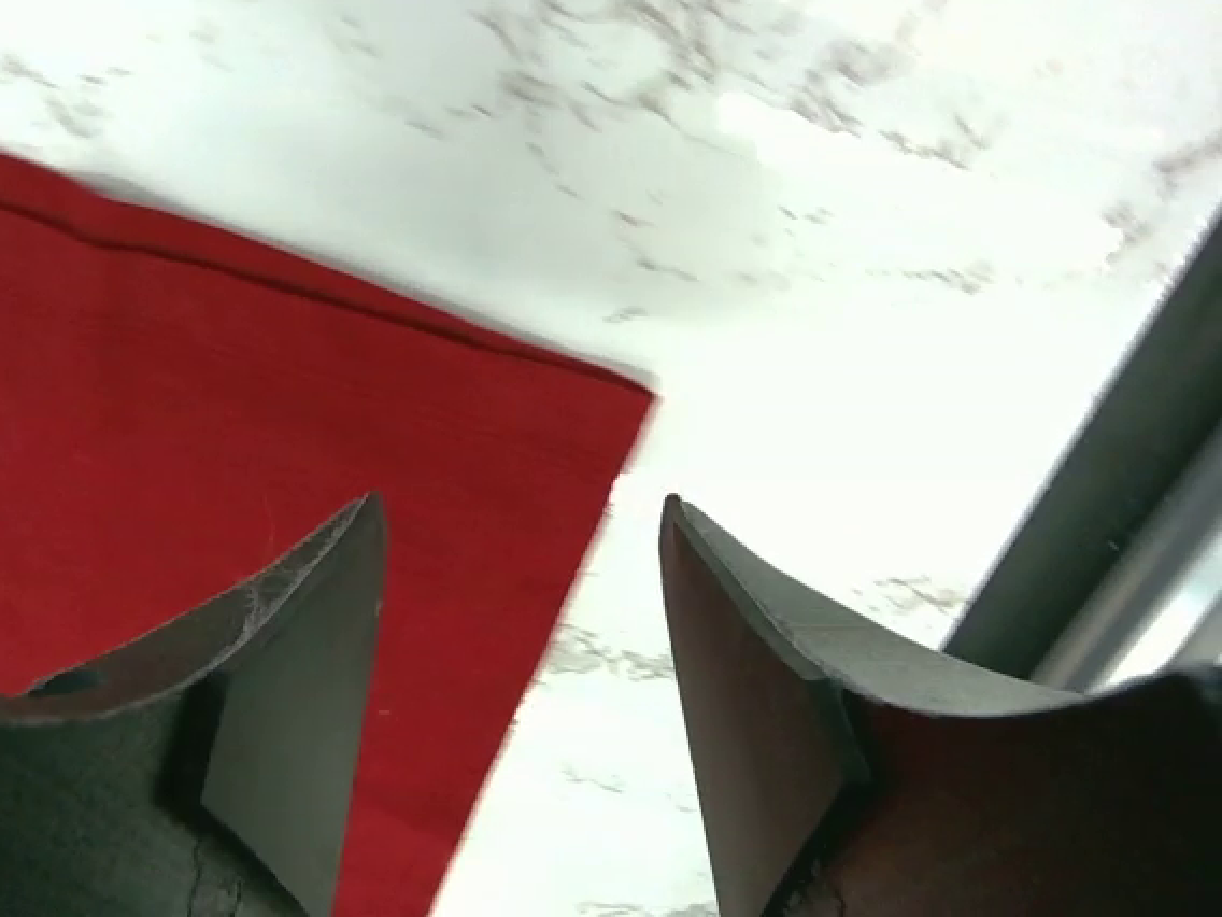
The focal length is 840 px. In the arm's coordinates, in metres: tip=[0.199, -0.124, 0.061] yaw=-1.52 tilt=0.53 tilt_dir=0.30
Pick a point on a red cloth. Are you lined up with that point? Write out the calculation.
Red cloth: at (110, 401)
Spot straight below the gripper: (552, 413)
Offset right in the image ≈ -0.111 m
Offset up in the image ≈ -0.001 m
Image right, in the arm's axes = (cos(yaw), sin(yaw)) = (cos(-1.52), sin(-1.52)) = (0.051, -0.999)
Image up, in the arm's axes = (-sin(yaw), cos(yaw)) = (0.999, 0.051)
Move = offset right · image right + offset up · image up = -0.111 · (0.051, -0.999) + (-0.001) · (0.999, 0.051) = (-0.007, 0.111) m
New position = tip + move = (0.199, -0.124) + (-0.007, 0.111) = (0.192, -0.013) m
Length of the move = √((-0.007)² + 0.111²) = 0.111 m
Lined up (within 0.02 m)? 0.111 ≥ 0.02, so no
